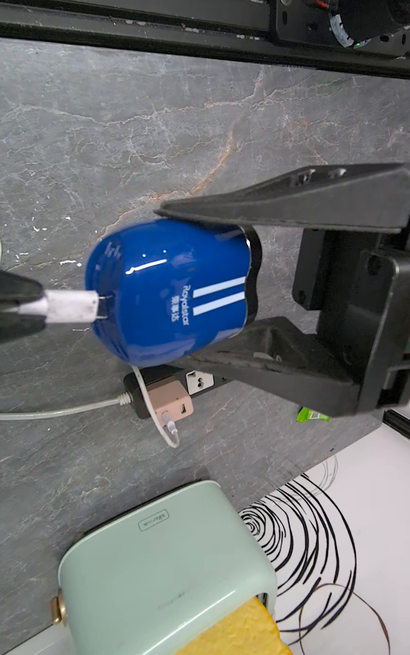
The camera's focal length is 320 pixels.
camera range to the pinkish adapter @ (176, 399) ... 13.4 inches
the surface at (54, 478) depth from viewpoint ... 15.7 inches
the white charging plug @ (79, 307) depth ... 3.9 inches
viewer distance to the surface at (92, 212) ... 11.6 inches
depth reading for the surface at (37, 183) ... 10.5 inches
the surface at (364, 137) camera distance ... 16.3 inches
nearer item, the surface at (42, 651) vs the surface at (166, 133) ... the surface at (166, 133)
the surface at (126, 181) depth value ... 11.7 inches
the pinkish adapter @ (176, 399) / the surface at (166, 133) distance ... 10.5 inches
